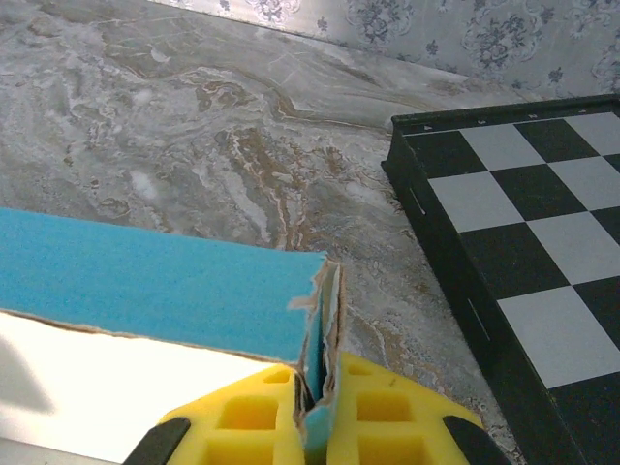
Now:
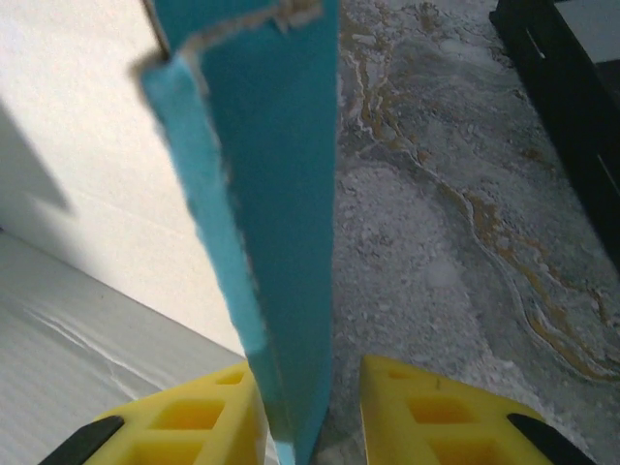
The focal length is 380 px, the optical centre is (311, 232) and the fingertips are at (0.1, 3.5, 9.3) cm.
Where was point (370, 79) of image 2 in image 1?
[291, 216]
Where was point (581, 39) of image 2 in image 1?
[448, 212]
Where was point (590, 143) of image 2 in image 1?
[462, 289]
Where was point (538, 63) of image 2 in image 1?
[420, 215]
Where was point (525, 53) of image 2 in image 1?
[410, 204]
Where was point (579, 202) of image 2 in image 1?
[460, 330]
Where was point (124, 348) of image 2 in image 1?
out of view
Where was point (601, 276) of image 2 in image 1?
[480, 394]
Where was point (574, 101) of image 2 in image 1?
[449, 254]
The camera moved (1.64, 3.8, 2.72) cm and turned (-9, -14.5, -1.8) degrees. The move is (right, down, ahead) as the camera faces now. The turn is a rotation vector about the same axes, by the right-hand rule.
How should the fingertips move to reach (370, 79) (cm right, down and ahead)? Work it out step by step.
Same point in image 1: (291, 216)
Lens distortion: small
Corrected for the turn = (291, 216) rotated by (9, 14.5, 1.8) degrees = (390, 155)
Shift in y = 155 - 79 = 76 px
Pixels from centre = 155 - 232 = -77 px
Depth = (focal length × move down - pixels from centre × move ahead) / shift = (380 × 3.8 - (-77) × 2.72) / 76 = (1444 - (-209.44)) / 76 = 1653.44 / 76 = 21.8 cm
Right of the camera = (x - centre x) × depth / focal length = (370 - 311) × 21.8 / 380 = 3.4 cm
Down from the camera = (y - centre y) × depth / focal length = (79 - 232) × 21.8 / 380 = -8.8 cm
From the fingertips = (right, down, depth) - fingertips = (3.4, -8.8, 21.8) - (0.1, 3.5, 9.3) = (3.3, -12.3, 12.5) cm
Between the fingers? no
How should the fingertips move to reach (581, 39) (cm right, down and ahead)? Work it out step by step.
Same point in image 1: (448, 212)
Lens distortion: small
Corrected for the turn = (448, 212) rotated by (9, 14.5, 1.8) degrees = (577, 150)
Shift in y = 150 - 39 = 111 px
Pixels from centre = 150 - 232 = -82 px
Depth = (focal length × move down - pixels from centre × move ahead) / shift = (380 × 3.8 - (-82) × 2.72) / 111 = (1444 - (-223.04)) / 111 = 1667.04 / 111 = 15.0 cm
Right of the camera ≈ 10.8 cm
Down from the camera ≈ -7.8 cm
From the fingertips = (right, down, depth) - fingertips = (10.8, -7.8, 15.0) - (0.1, 3.5, 9.3) = (10.7, -11.3, 5.7) cm
Between the fingers? no
